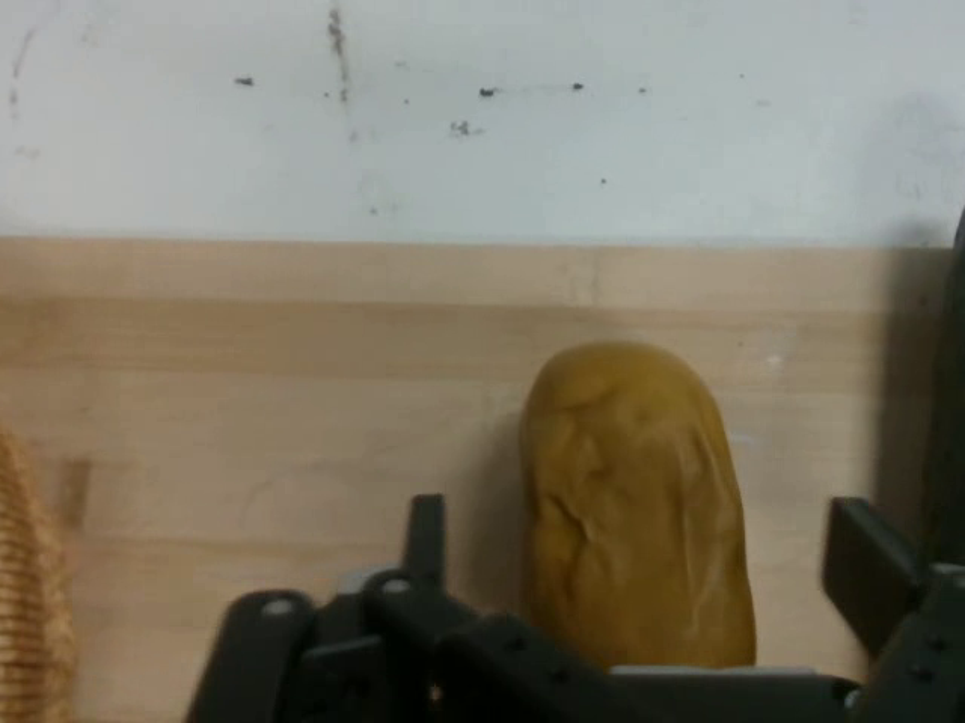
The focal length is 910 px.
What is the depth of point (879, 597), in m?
0.150
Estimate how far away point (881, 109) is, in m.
0.296
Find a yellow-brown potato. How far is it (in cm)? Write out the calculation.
Location: (635, 580)
Edges: (529, 508), (740, 503)
Apparent size = √((740 - 529)² + (508 - 503)²) = 211 px
Real size ≈ 4.7 cm
Depth = focal length × real size / apparent size = 910 × 4.7 / 211 = 20.3 cm
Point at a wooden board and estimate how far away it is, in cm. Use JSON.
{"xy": [232, 410], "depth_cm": 26.8}
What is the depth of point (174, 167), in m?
0.308
